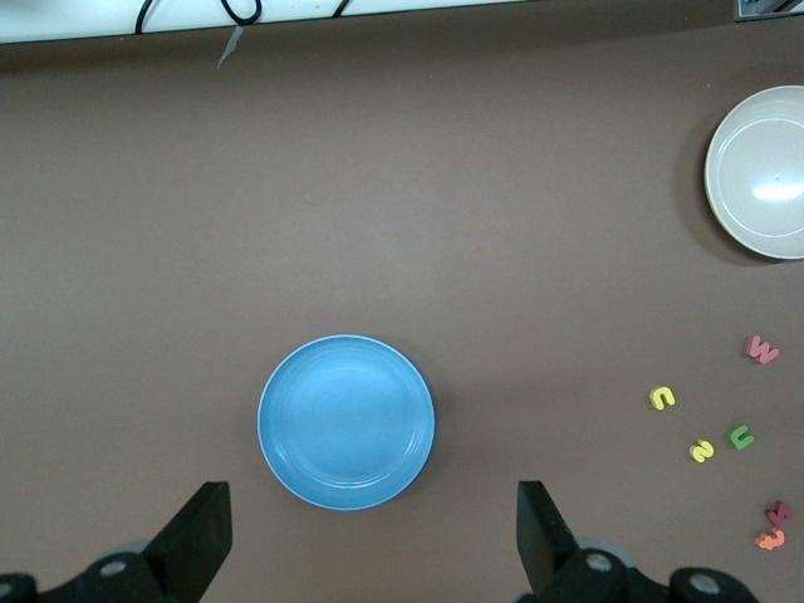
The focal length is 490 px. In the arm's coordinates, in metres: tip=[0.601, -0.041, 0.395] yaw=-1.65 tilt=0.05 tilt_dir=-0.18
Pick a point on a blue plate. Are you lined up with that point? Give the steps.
Blue plate: pixel (344, 415)
Where the gripper would land: (395, 351)
Offset right in the image ≈ -0.061 m
Offset up in the image ≈ -0.075 m
Image right, in the arm's axes = (cos(yaw), sin(yaw)) = (cos(-1.65), sin(-1.65)) = (-0.079, -0.997)
Image up, in the arm's axes = (-sin(yaw), cos(yaw)) = (0.997, -0.079)
Move = offset right × image right + offset up × image up = -0.061 × (-0.079, -0.997) + (-0.075) × (0.997, -0.079) = (-0.070, 0.067) m
Target = tip + move = (0.601, -0.041) + (-0.070, 0.067) = (0.531, 0.026) m
Length of the move = √((-0.070)² + 0.067²) = 0.097 m
Lined up (within 0.02 m)? 0.097 ≥ 0.02, so no
